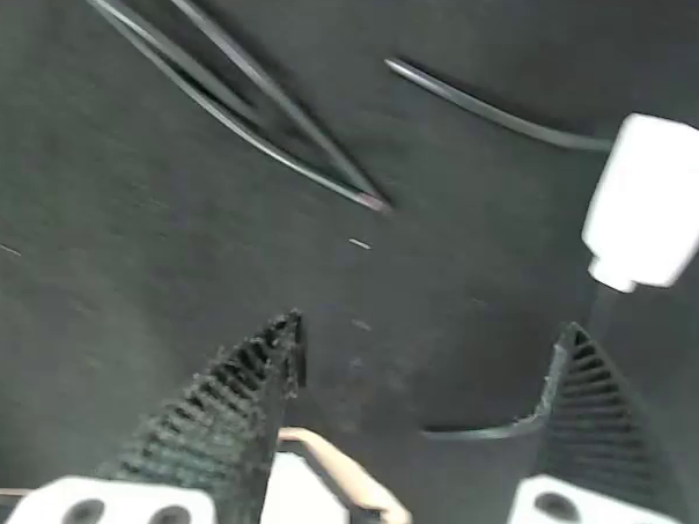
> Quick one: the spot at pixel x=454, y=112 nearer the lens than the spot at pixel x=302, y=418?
yes
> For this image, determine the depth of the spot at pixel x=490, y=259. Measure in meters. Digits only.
0.210
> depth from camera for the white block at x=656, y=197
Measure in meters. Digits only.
0.186
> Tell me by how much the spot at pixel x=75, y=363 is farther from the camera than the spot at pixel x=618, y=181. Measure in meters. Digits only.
0.058
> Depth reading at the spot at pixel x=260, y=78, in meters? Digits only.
0.182
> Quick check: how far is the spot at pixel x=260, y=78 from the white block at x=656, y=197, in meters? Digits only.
0.145
